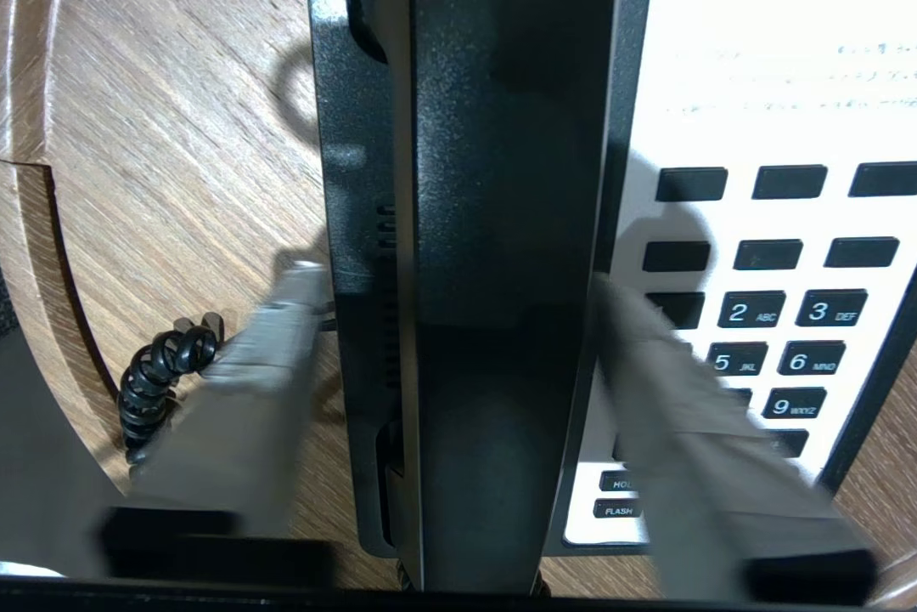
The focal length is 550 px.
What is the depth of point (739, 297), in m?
0.138
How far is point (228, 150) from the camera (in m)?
0.172
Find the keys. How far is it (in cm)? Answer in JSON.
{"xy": [761, 314], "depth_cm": 14.0}
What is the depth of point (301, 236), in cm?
18.1
